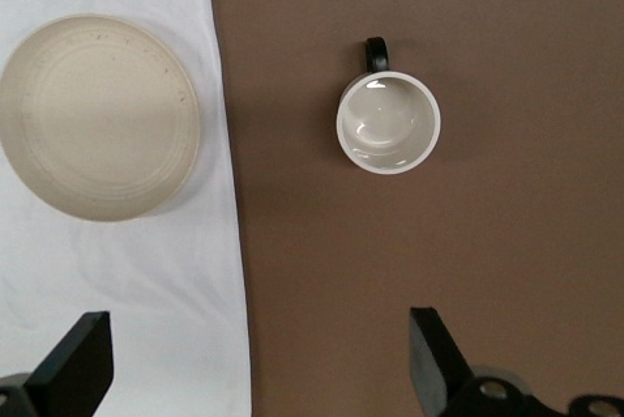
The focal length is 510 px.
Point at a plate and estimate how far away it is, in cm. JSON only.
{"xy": [98, 119], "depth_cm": 55.4}
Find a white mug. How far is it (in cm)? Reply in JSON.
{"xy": [388, 111], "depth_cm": 54.2}
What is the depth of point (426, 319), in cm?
13.7
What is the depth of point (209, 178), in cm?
56.5
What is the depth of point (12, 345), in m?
0.622
